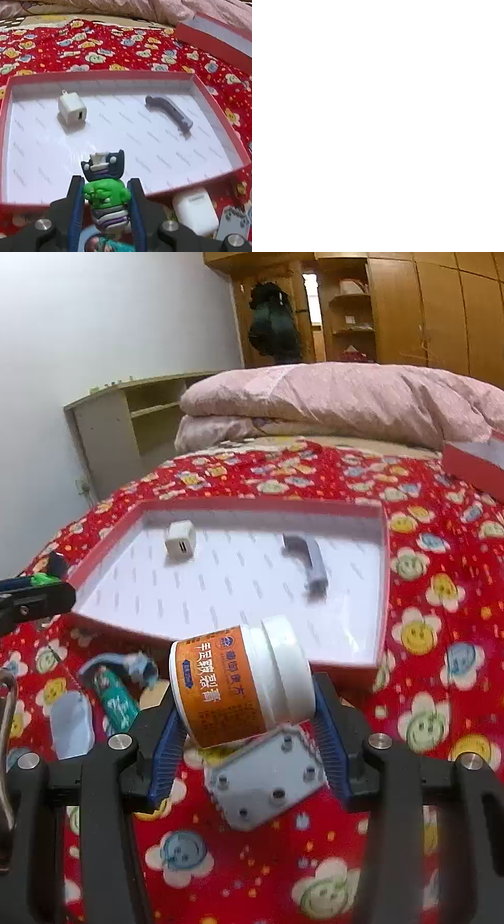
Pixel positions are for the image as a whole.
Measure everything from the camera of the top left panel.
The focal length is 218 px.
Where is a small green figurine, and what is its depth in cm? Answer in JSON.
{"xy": [105, 196], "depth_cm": 10.4}
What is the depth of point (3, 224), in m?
0.18
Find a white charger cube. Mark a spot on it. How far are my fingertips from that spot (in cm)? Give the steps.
Where the fingertips would meet: pixel (103, 184), depth ~ 13.1 cm
White charger cube: pixel (71, 109), depth ~ 24.7 cm
Forward = object depth - fingertip depth = 24.7 - 13.1 = 11.6 cm
Right of the fingertips ~ -3.6 cm
Down from the fingertips ~ -5.6 cm
Distance = sqrt(forward**2 + right**2 + down**2) = sqrt(11.6**2 + (-3.6)**2 + (-5.6)**2) = 13.4 cm
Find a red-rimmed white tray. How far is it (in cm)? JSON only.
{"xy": [102, 75], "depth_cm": 29.6}
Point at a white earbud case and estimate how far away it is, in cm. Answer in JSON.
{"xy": [194, 210], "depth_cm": 19.1}
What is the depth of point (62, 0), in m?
0.68
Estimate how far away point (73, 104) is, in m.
0.25
